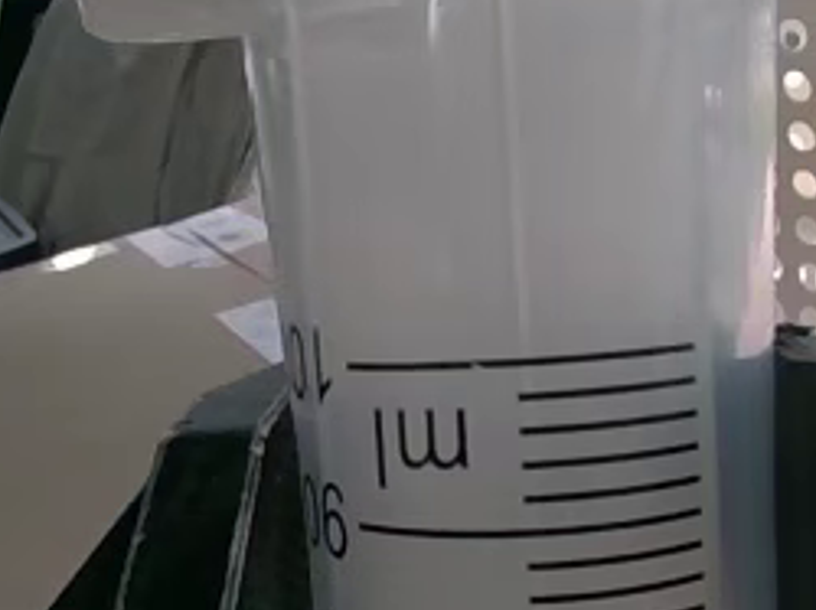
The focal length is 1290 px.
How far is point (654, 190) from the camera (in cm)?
7.9
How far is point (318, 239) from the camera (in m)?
0.084
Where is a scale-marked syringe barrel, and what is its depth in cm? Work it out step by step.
Location: (514, 106)
Opposite edges: (305, 457), (765, 449)
Apparent size = sqrt((765 - 305)^2 + (457 - 449)^2) = 460 px
Actual size: about 3.0 cm
Depth = focal length * actual size / apparent size = 1290 * 3.0 / 460 = 8.4 cm
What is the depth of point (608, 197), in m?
0.078
